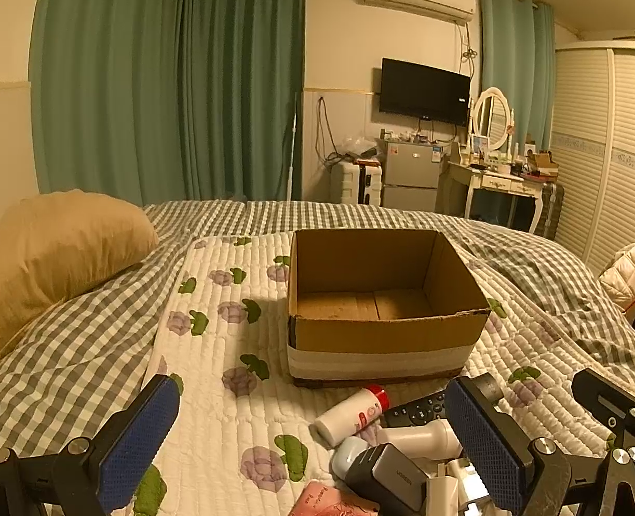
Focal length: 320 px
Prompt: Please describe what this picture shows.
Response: The picture shows a bedroom in which an open container and an assortment of small items rest on a bed, with two gripper jaws in the foreground and furniture along the far wall.

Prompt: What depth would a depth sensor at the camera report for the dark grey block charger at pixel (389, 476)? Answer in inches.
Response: 8.2

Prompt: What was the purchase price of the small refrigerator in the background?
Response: The purchase price cannot be determined from the photo.

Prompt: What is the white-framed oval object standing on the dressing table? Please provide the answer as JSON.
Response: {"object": "mirror"}

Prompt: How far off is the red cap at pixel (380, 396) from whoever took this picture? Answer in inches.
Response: 11.9

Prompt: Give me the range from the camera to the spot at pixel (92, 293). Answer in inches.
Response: 11.6

